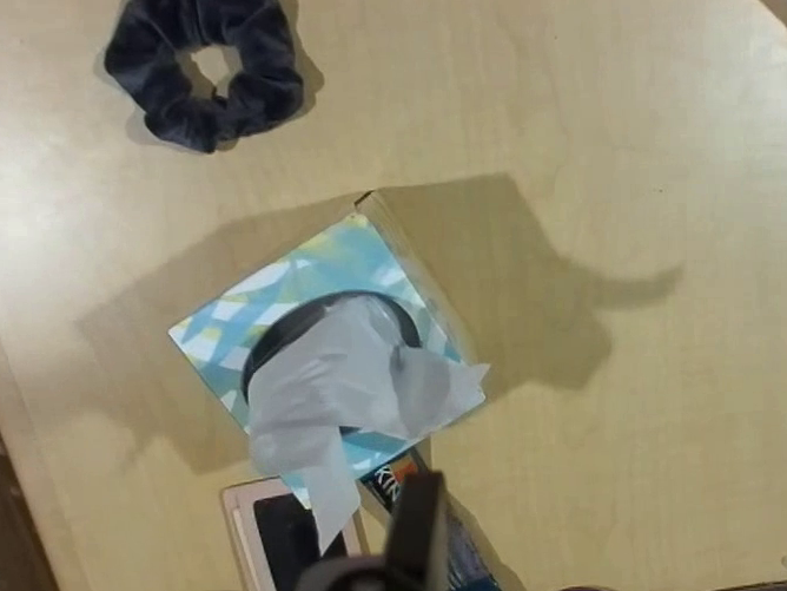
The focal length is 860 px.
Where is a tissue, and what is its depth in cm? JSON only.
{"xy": [346, 380], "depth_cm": 35.0}
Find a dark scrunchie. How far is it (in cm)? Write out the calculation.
Position in the image: (179, 115)
Endpoints: (108, 74), (298, 74)
Span in the image = 298 - 108 = 190 px
True span ≈ 10.3 cm
Depth = focal length * true span / span in the image = 860 * 10.3 / 190 = 46.6 cm
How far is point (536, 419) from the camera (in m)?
0.582
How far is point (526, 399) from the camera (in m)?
0.576
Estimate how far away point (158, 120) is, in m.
0.473
